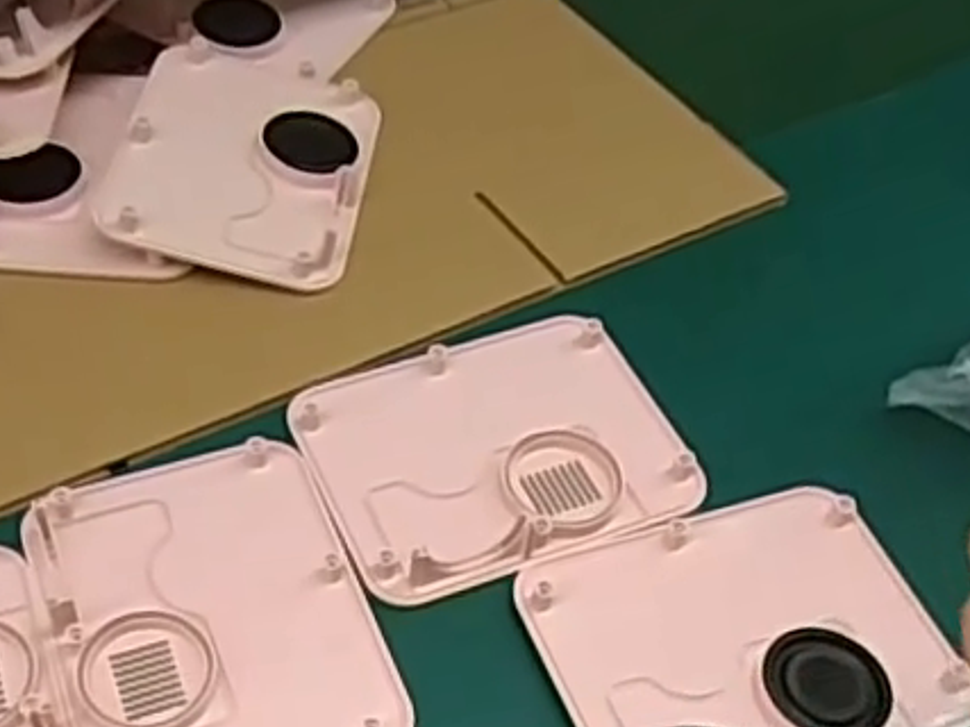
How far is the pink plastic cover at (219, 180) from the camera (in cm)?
52.6
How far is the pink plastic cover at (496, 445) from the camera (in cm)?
45.7
